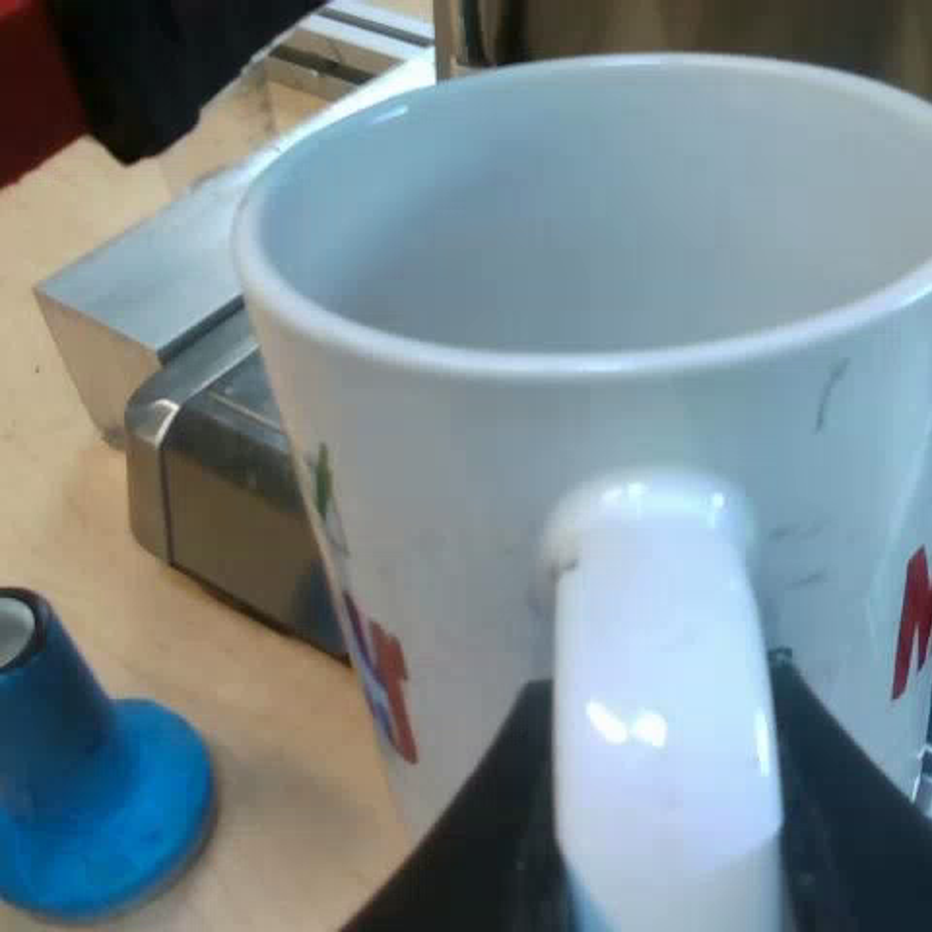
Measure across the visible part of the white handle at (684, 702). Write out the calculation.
Actual size: about 1.7 cm
Edge pixels: (554, 709), (771, 699)
Size in pixels = sqrt((771 - 554)^2 + (709 - 699)^2) = 217 px
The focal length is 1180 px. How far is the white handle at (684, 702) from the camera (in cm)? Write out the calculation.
Distance from the camera = focal length * actual size / size in pixels = 1180 * 1.7 / 217 = 9.2 cm
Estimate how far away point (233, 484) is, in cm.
27.0
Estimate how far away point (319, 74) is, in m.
0.475
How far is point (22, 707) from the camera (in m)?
0.221
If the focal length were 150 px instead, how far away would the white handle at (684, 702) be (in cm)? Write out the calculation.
Distance from the camera = focal length * actual size / size in pixels = 150 * 1.7 / 217 = 1.2 cm
